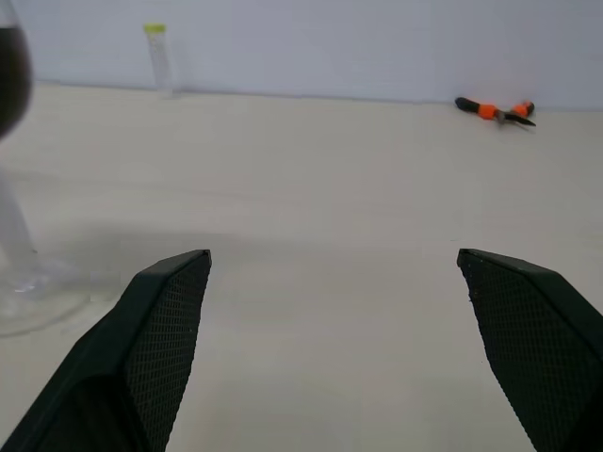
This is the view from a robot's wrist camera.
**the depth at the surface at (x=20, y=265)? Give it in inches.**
About 8.7 inches

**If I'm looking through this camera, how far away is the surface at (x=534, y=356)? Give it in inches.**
About 2.8 inches

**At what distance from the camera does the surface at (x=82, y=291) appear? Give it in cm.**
About 20.7 centimeters

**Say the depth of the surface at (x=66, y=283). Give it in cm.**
About 21.1 centimeters

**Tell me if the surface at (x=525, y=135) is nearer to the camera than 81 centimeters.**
Yes

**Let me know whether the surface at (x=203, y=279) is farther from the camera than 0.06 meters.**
Yes

